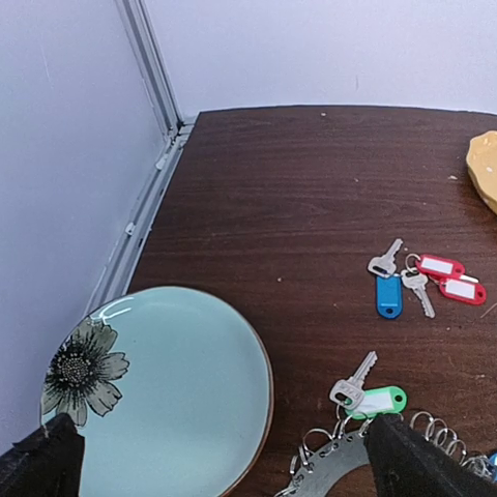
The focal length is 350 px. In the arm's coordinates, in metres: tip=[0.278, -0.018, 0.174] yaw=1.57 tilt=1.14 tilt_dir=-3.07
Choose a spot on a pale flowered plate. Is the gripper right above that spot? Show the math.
Pale flowered plate: pixel (161, 377)
Spot straight below the gripper: (265, 476)
Error right in the picture ≈ -0.081 m
Error up in the picture ≈ 0.081 m
Picture right, in the arm's axes = (cos(yaw), sin(yaw)) = (cos(1.57), sin(1.57)) = (0.001, 1.000)
Picture up, in the arm's axes = (-sin(yaw), cos(yaw)) = (-1.000, 0.001)
Move = error right · picture right + error up · picture up = -0.081 · (0.001, 1.000) + 0.081 · (-1.000, 0.001) = (-0.081, -0.081) m
New position = tip + move = (0.278, -0.018) + (-0.081, -0.081) = (0.197, -0.099) m
Length of the move = √((-0.081)² + (-0.081)²) = 0.115 m
Lined up (within 0.02 m)? 0.115 ≥ 0.02, so no
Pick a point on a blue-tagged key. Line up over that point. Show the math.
Blue-tagged key: pixel (388, 287)
Spot straight below the gripper: (265, 476)
Error right in the picture ≈ 0.121 m
Error up in the picture ≈ 0.146 m
Picture right, in the arm's axes = (cos(yaw), sin(yaw)) = (cos(1.57), sin(1.57)) = (0.001, 1.000)
Picture up, in the arm's axes = (-sin(yaw), cos(yaw)) = (-1.000, 0.001)
Move = error right · picture right + error up · picture up = 0.121 · (0.001, 1.000) + 0.146 · (-1.000, 0.001) = (-0.146, 0.121) m
New position = tip + move = (0.278, -0.018) + (-0.146, 0.121) = (0.132, 0.103) m
Length of the move = √((-0.146)² + 0.121²) = 0.190 m
Lined up before moving (within 0.02 m)? 0.190 ≥ 0.02, so no
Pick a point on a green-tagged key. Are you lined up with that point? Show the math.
Green-tagged key: pixel (388, 399)
Spot straight below the gripper: (265, 476)
Error right in the picture ≈ 0.098 m
Error up in the picture ≈ 0.047 m
Picture right, in the arm's axes = (cos(yaw), sin(yaw)) = (cos(1.57), sin(1.57)) = (0.001, 1.000)
Picture up, in the arm's axes = (-sin(yaw), cos(yaw)) = (-1.000, 0.001)
Move = error right · picture right + error up · picture up = 0.098 · (0.001, 1.000) + 0.047 · (-1.000, 0.001) = (-0.047, 0.098) m
New position = tip + move = (0.278, -0.018) + (-0.047, 0.098) = (0.231, 0.080) m
Length of the move = √((-0.047)² + 0.098²) = 0.109 m
Lined up (within 0.02 m)? 0.109 ≥ 0.02, so no
